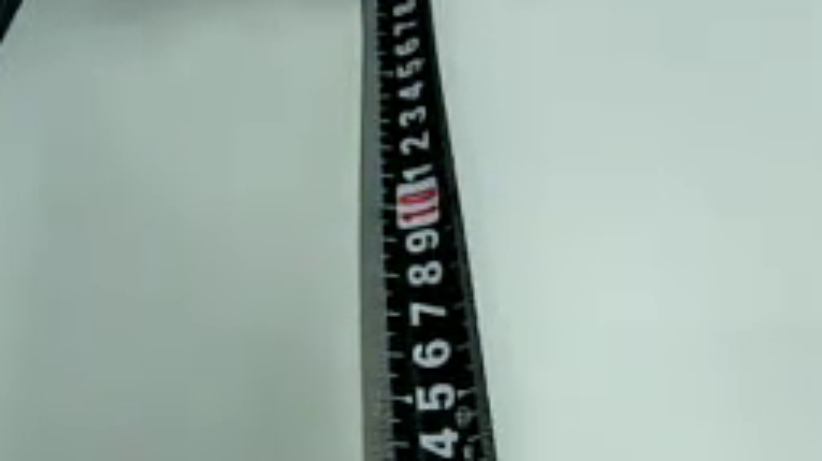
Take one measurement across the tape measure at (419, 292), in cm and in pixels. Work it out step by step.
Real size ≈ 2.5 cm
Endpoints: (368, 300), (470, 286)
Size in pixels = sqrt((470 - 368)^2 + (300 - 286)^2) = 103 px
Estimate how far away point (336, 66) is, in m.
0.21
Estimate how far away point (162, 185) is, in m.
0.18
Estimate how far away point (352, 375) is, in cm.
15.7
